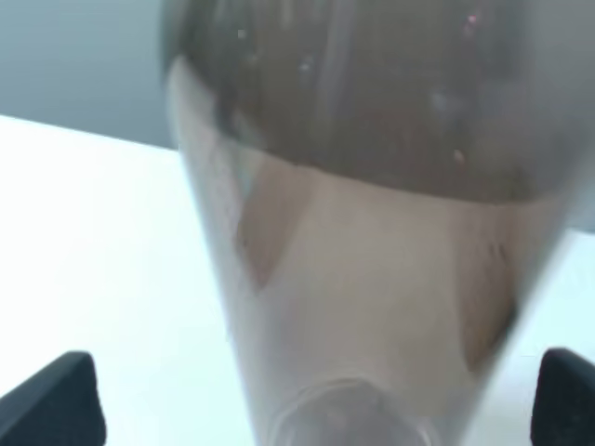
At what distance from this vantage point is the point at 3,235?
10.32 inches

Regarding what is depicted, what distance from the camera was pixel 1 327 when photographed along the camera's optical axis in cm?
23.1

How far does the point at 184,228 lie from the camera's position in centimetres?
26.5

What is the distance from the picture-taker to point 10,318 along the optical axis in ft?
0.766

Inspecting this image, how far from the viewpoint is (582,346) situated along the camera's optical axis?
227mm

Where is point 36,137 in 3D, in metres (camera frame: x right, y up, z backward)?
(-0.141, 0.047, -0.306)

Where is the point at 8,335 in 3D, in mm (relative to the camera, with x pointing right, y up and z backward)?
(-116, -45, -228)

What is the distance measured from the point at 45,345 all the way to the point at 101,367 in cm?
2.7

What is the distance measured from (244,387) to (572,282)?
150 mm

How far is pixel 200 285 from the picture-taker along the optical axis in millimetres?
243

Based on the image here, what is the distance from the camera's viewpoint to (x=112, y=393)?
211 mm

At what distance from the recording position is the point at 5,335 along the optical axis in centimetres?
22.8
